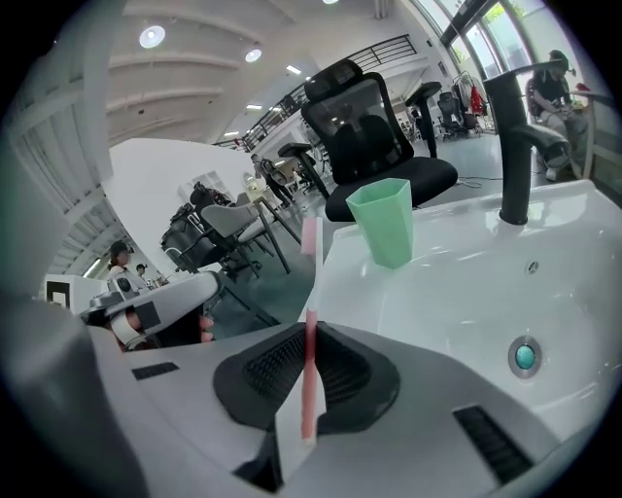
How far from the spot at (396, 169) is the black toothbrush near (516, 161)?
No black toothbrush in view, so I can't say.
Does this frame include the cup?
yes
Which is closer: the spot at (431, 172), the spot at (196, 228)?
the spot at (431, 172)
